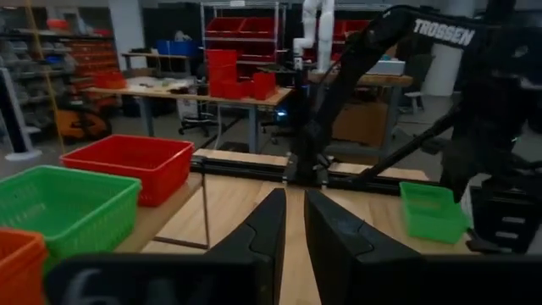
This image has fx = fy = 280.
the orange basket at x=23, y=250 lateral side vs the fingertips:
Left
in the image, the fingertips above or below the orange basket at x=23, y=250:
Above
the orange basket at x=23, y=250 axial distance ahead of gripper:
6.8 cm
